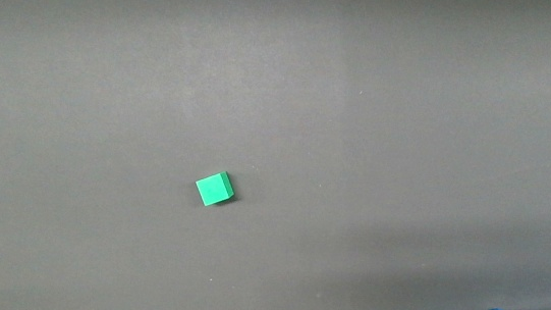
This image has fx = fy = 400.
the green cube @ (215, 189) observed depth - 52.6 centimetres
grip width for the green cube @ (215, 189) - 4.2 centimetres
